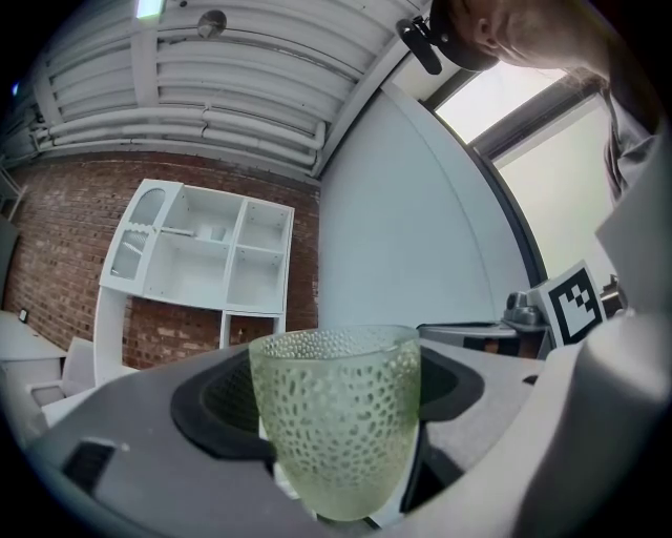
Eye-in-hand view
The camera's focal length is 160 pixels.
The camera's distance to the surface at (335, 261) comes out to 103 cm.
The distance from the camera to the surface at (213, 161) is 105 cm.
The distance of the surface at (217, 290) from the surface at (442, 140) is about 131 cm.
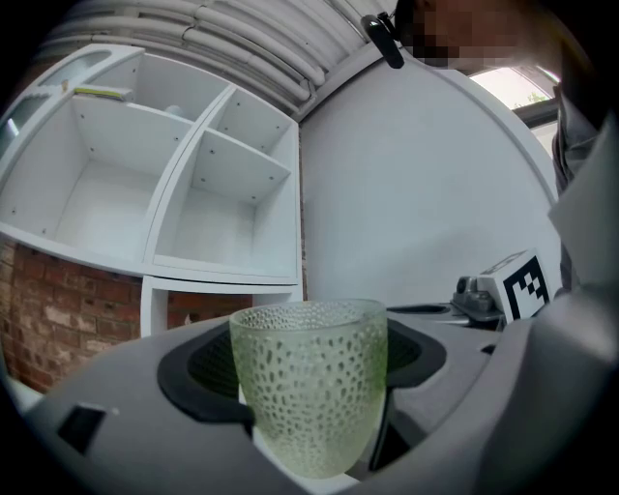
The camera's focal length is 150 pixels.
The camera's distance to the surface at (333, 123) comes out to 86 cm.
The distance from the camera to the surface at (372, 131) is 62 cm.
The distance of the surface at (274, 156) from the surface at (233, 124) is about 23 cm.
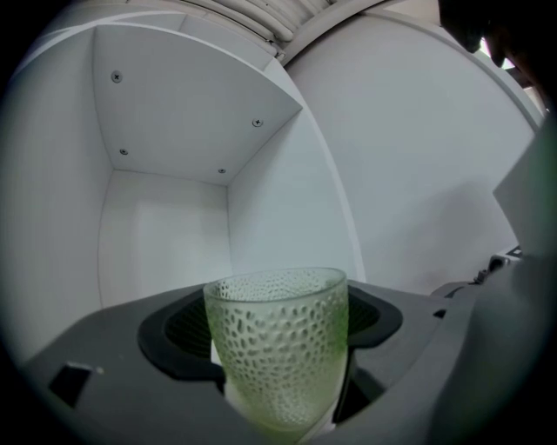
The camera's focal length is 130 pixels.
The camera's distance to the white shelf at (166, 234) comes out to 19 cm.
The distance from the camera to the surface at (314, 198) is 13 cm.
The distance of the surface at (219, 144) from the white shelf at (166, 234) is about 18 cm.
